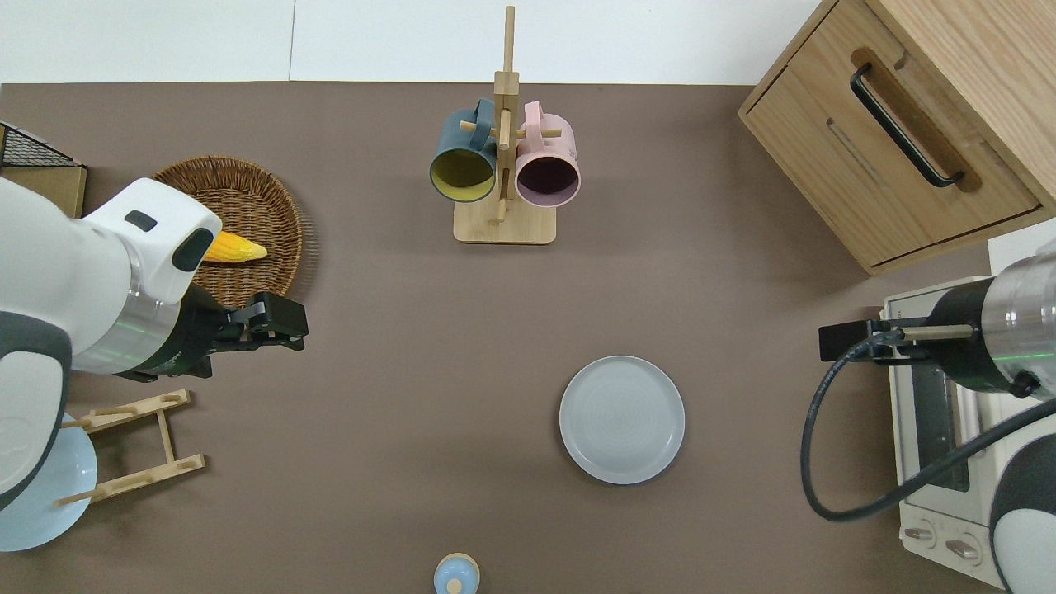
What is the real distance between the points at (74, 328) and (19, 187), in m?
0.077
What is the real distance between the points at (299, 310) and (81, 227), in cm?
19.2
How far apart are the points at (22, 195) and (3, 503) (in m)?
0.148
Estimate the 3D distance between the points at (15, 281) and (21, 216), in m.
0.031
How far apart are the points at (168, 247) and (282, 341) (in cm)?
15.8
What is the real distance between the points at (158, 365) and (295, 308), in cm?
11.5
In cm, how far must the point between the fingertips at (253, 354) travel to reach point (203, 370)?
4.5
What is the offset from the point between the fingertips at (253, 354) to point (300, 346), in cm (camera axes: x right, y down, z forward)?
4.9, -0.8, -1.0
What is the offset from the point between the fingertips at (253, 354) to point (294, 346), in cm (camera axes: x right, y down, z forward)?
4.8, -1.0, -2.2
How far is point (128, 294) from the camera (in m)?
0.336
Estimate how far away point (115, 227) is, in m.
0.362
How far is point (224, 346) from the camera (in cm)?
46.0
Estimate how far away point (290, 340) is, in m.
0.507
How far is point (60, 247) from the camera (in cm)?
29.1
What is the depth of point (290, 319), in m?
0.478
